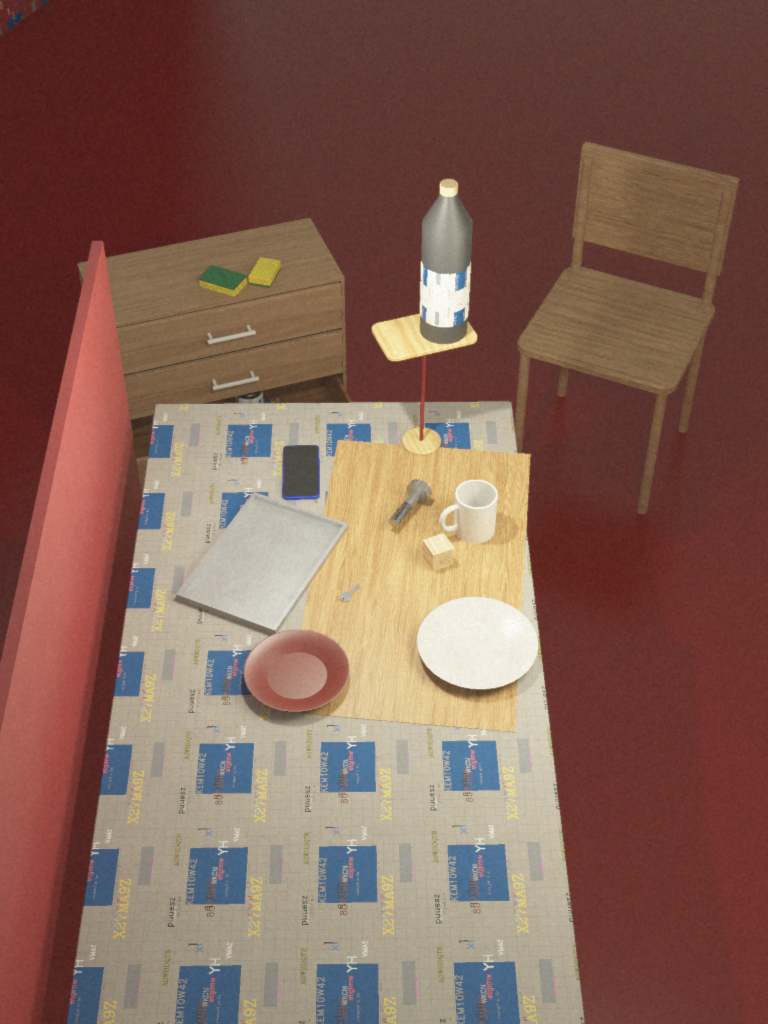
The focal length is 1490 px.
**Question:** In this picture, how far from the camera is the phone located at x=301, y=472 in feet? Number only.
**Answer:** 9.4

**Question:** Estimate how far from the lens the bolt located at x=415, y=495 is. (Unit: feet) Number only.
**Answer:** 9.1

**Question:** I'd like the distance from the camera to the plate located at x=296, y=670. (Unit: feet) Number only.
**Answer:** 8.3

**Question:** Let me know the depth of the bottle located at x=445, y=268. (Unit: feet) Number only.
**Answer:** 8.5

**Question:** Estimate, in the real 3D scene, the distance from the bolt located at x=415, y=495 to the phone located at x=301, y=472. (Unit: feet) Number only.
**Answer:** 0.8

